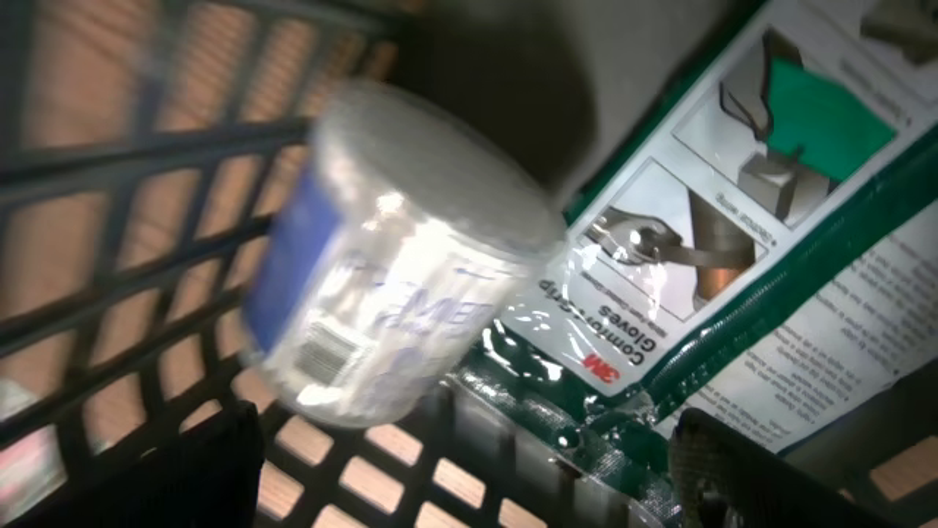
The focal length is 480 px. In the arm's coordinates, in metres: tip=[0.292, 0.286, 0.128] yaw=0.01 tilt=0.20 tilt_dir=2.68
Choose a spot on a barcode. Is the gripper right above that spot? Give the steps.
Barcode: at (327, 351)
Spot straight below the gripper: (498, 324)
Gap right in the image: about -0.046 m
Gap up in the image: about -0.006 m
Image right, in the arm's axes = (cos(yaw), sin(yaw)) = (cos(0.01), sin(0.01)) = (1.000, 0.010)
Image up, in the arm's axes = (-sin(yaw), cos(yaw)) = (-0.010, 1.000)
Move = gap right * image right + gap up * image up = -0.046 * (1.000, 0.010) + (-0.006) * (-0.010, 1.000) = (-0.046, -0.006) m
New position = tip + move = (0.292, 0.286) + (-0.046, -0.006) = (0.246, 0.280) m
Length of the move = sqrt((-0.046)^2 + (-0.006)^2) = 0.046 m
Lined up (within 0.02 m)? 0.046 >= 0.02, so no
